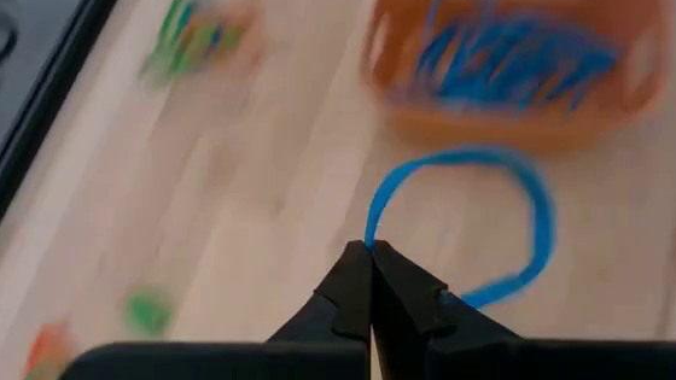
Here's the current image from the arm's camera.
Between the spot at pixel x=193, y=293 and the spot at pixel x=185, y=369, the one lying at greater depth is the spot at pixel x=193, y=293.
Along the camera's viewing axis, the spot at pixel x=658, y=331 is two hundred eleven millimetres out.
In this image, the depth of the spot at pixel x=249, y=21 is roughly three hundred thirty-nine millimetres.
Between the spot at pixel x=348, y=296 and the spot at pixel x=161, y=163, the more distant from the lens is the spot at pixel x=161, y=163.
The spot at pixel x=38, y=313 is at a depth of three hundred four millimetres.
